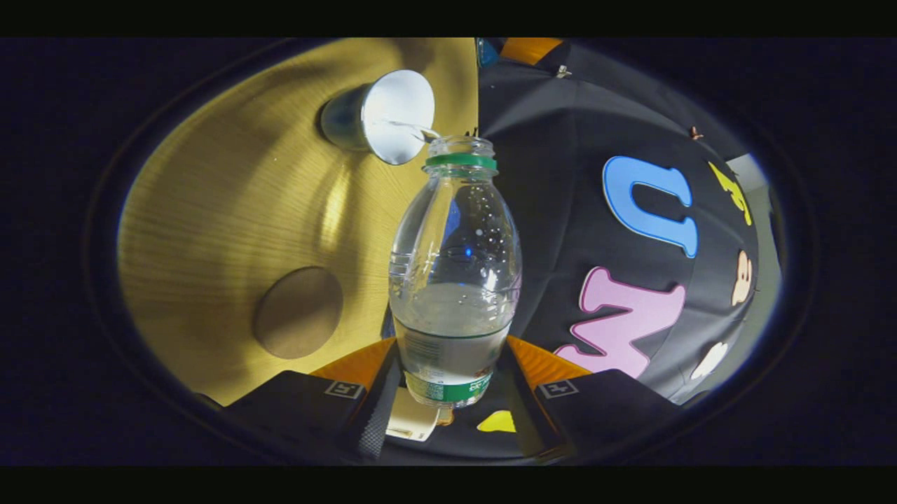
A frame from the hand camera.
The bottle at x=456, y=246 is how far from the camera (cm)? 9.1
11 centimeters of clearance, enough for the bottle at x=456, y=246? yes
